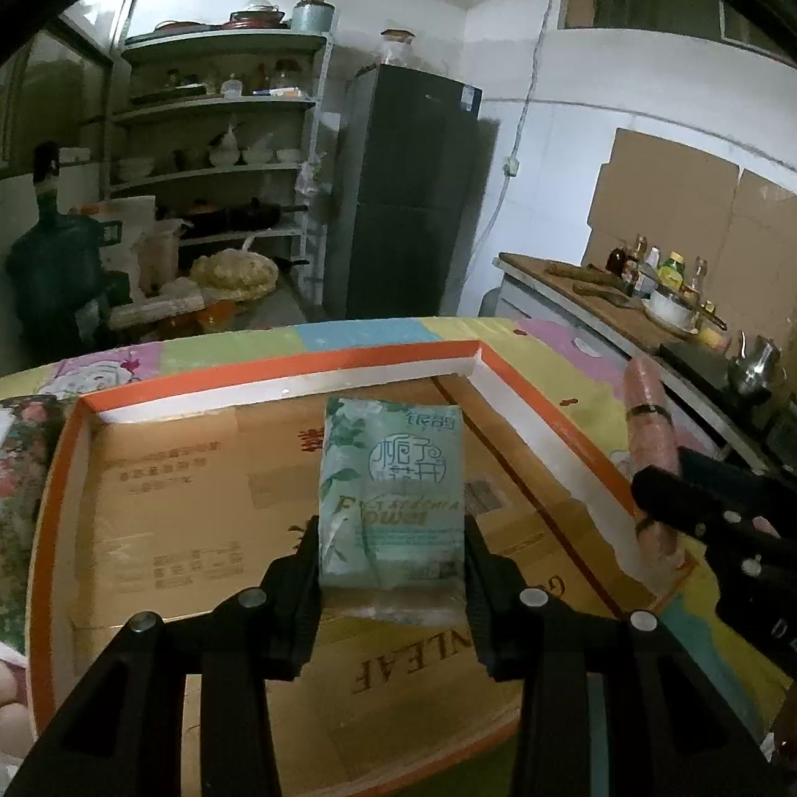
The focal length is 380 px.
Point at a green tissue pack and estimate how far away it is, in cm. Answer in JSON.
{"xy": [393, 497], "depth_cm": 10.4}
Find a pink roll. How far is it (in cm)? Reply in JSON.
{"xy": [650, 423], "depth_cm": 13.4}
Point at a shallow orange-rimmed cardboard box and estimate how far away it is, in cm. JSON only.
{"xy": [558, 423], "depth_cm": 23.2}
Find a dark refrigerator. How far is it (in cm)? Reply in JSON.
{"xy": [411, 190], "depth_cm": 154.4}
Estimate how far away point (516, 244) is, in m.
1.65
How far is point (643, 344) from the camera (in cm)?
68.2
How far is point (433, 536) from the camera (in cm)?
9.8
